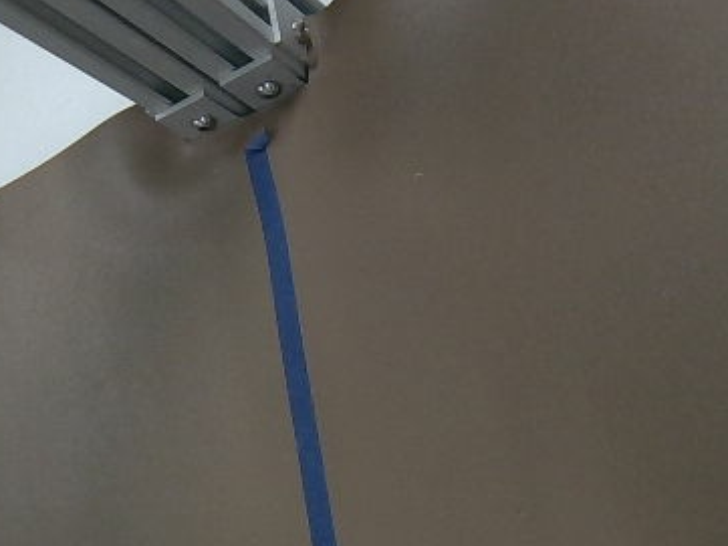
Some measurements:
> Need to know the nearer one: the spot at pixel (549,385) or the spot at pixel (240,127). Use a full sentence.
The spot at pixel (549,385) and the spot at pixel (240,127) differ in depth, and the closer of them is the spot at pixel (549,385).
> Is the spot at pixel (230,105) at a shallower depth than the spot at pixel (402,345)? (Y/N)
N.
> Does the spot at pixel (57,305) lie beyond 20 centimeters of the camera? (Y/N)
Y.
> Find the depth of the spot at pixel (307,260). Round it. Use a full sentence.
The range from the camera to the spot at pixel (307,260) is 37 centimeters.
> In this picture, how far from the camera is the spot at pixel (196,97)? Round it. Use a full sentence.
The spot at pixel (196,97) has a depth from the camera of 38 centimeters.
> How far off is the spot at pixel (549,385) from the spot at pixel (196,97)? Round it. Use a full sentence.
In the real scene, the spot at pixel (196,97) and the spot at pixel (549,385) are separated by 18 centimeters, point to point.
